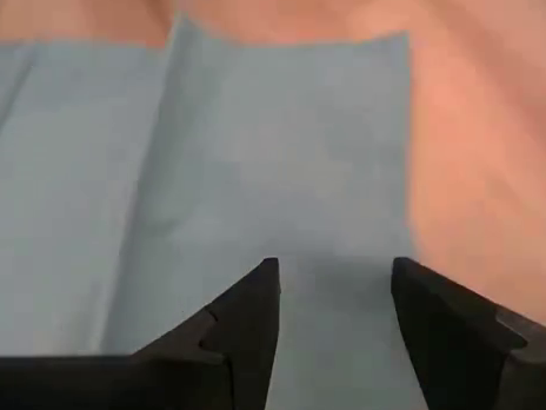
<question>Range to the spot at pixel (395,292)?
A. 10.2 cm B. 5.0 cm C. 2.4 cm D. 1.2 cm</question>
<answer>A</answer>
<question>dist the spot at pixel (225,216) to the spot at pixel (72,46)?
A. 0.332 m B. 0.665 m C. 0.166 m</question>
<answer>C</answer>
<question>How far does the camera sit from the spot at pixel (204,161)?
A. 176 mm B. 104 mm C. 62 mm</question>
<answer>A</answer>
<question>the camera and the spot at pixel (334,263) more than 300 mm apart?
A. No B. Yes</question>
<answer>A</answer>
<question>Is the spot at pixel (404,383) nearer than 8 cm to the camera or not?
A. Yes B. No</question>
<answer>B</answer>
